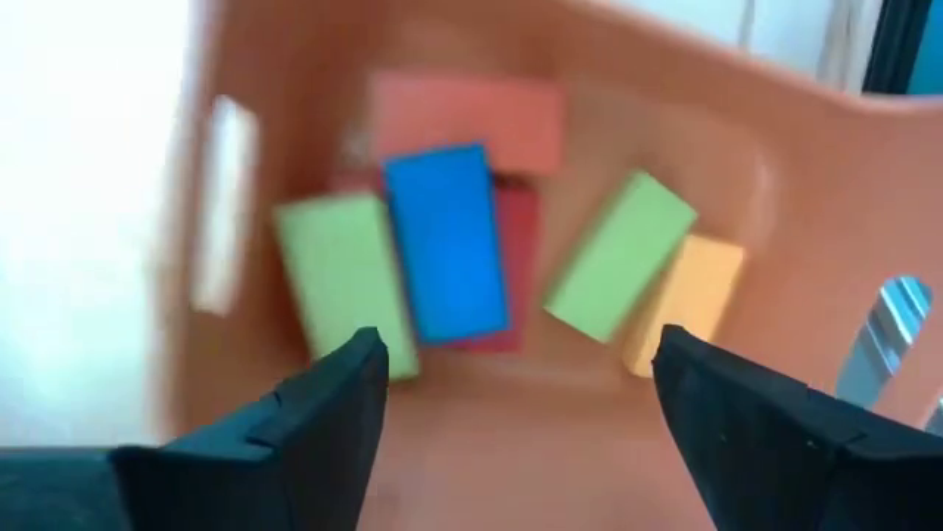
What's the horizontal offset of the pale green block located at (643, 226) from the tool tip in this view? right by 4.7 cm
on the wrist cam picture how far up or down is the pale green block located at (643, 226) from where the fingers aim up by 1.4 cm
Distance from the jaw tips to the pale green block located at (643, 226) along the approach axis? 6.2 cm
